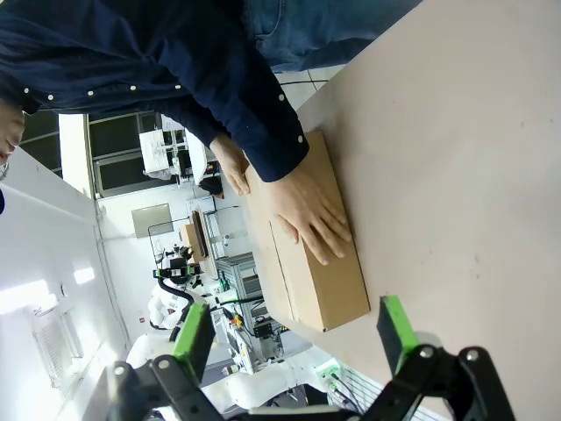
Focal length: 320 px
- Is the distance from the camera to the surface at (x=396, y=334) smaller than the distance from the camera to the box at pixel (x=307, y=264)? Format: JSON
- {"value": true}
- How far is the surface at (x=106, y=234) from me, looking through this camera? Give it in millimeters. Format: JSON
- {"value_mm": 4436}
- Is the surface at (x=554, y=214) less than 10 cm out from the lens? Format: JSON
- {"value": false}
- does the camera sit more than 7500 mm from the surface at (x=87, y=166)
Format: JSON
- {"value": false}
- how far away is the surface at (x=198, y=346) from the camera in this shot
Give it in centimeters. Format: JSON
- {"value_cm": 11.7}
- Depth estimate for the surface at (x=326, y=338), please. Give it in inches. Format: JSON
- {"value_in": 30.0}
